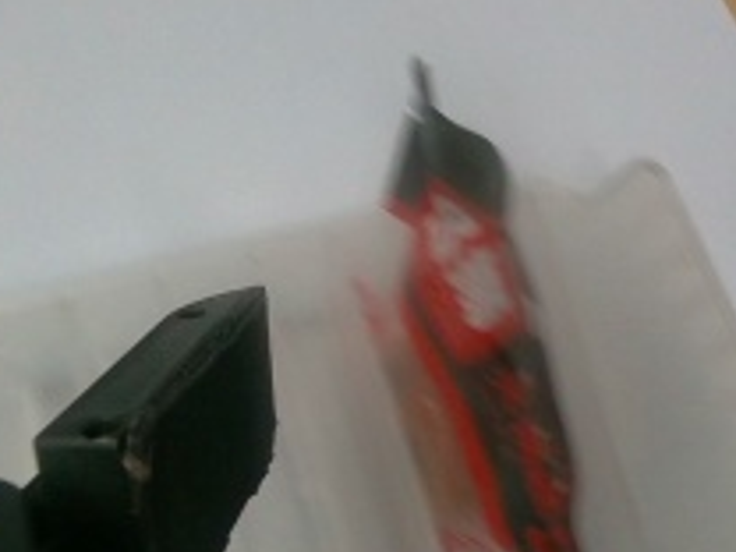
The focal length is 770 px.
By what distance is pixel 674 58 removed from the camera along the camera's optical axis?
34.9 centimetres

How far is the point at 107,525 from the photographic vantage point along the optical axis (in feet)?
0.221

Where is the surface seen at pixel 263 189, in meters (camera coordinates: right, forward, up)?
(-0.039, 0.304, 0.033)

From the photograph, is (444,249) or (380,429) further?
(380,429)

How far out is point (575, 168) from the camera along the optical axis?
321 mm

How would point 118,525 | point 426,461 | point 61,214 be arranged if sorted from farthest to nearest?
point 61,214
point 426,461
point 118,525

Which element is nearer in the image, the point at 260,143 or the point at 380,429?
the point at 380,429

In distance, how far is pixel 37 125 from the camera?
30.6 cm

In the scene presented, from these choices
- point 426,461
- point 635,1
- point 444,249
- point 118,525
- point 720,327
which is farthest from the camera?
point 635,1

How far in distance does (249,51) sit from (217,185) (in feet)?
0.208

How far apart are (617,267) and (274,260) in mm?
126

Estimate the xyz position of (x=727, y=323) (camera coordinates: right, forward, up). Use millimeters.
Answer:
(98, 199, -13)

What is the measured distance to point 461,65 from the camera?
33.5 centimetres

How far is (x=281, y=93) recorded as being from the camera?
1.054ft

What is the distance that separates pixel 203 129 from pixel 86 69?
51 mm

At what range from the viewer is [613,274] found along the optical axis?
0.236 metres

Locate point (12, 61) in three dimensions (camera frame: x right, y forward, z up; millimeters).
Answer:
(-134, 316, 81)

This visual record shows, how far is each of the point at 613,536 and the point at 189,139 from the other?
21.1 centimetres

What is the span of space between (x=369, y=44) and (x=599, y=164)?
0.364ft

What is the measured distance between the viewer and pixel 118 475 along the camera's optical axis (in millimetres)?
66

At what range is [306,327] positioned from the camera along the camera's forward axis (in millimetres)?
283

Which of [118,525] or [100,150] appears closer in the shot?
[118,525]

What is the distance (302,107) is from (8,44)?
4.45 inches
